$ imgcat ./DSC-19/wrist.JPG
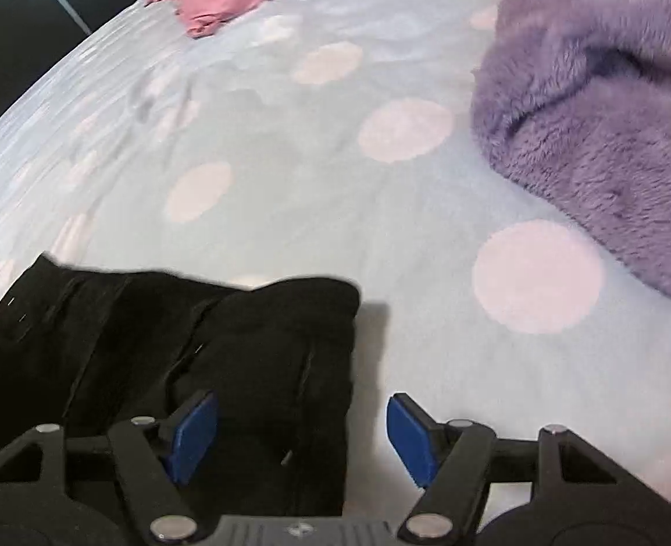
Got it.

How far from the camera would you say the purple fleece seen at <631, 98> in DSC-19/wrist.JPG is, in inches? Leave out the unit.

7.6

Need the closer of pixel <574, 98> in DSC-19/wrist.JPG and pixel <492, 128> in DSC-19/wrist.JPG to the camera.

pixel <574, 98> in DSC-19/wrist.JPG

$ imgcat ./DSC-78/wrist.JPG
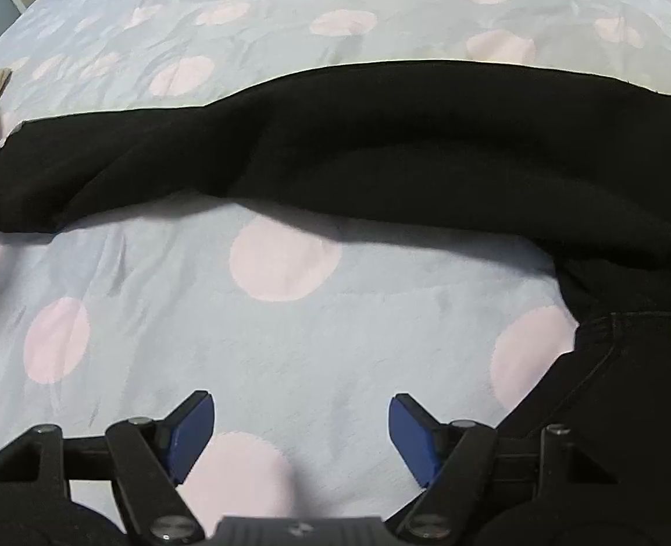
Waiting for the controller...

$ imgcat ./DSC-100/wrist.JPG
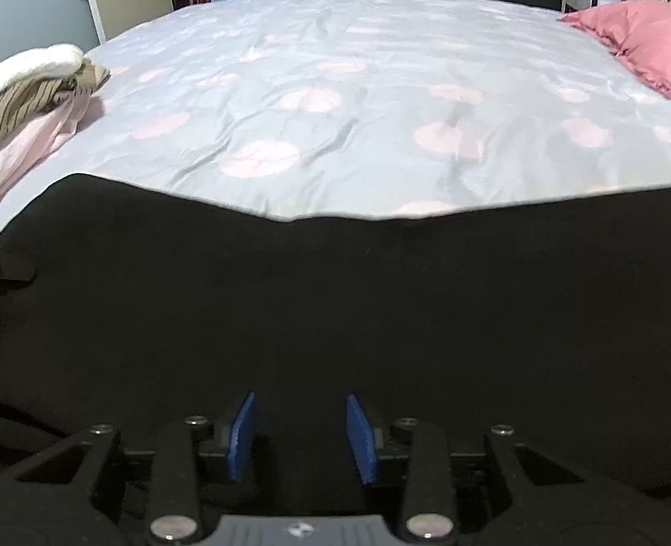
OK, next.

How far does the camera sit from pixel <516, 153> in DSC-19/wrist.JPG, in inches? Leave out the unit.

9.6

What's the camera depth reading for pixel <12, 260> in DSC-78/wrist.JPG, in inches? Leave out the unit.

12.7

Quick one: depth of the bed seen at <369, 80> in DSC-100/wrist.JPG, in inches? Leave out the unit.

21.3

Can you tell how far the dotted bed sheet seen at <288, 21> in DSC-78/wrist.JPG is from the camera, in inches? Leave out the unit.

17.3

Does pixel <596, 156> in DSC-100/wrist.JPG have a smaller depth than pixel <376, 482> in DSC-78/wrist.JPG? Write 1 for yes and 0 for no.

0

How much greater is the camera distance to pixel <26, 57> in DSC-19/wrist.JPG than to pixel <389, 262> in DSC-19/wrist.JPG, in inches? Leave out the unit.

55.8

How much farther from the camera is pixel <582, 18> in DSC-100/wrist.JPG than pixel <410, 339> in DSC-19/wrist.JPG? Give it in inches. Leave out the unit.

29.2

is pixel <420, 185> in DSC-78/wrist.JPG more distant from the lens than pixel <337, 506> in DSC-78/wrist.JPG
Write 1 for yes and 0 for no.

1

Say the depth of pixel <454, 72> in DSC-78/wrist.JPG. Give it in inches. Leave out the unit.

9.1

